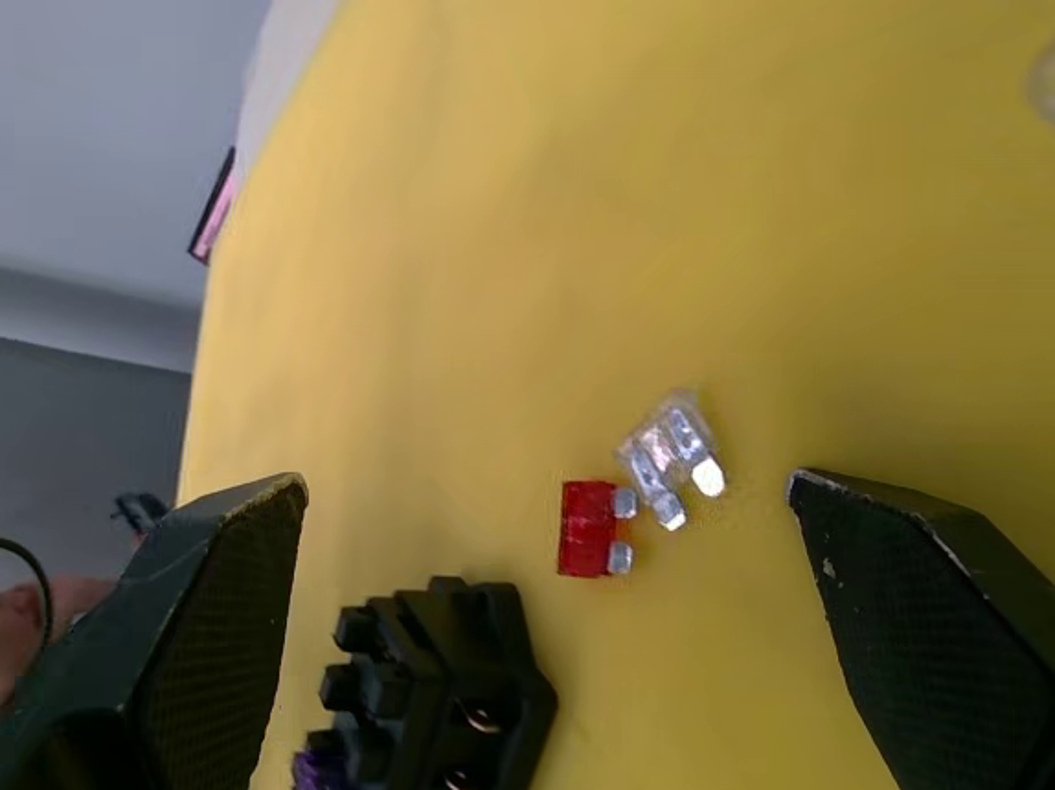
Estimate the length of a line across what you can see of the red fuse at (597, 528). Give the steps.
True span ≈ 1.7 cm
Edges: (595, 575), (600, 481)
Span in pixels = √((600 − 595)² + (575 − 481)²) = 94 px
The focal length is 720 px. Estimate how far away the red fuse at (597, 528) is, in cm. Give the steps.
Depth = focal length × true span / span in pixels = 720 × 1.7 / 94 = 13.0 cm
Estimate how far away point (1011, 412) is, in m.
0.080
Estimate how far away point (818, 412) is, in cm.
10.1
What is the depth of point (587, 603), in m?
0.141
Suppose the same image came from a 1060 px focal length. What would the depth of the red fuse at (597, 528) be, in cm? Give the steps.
Depth = focal length × true span / span in pixels = 1060 × 1.7 / 94 = 19.2 cm
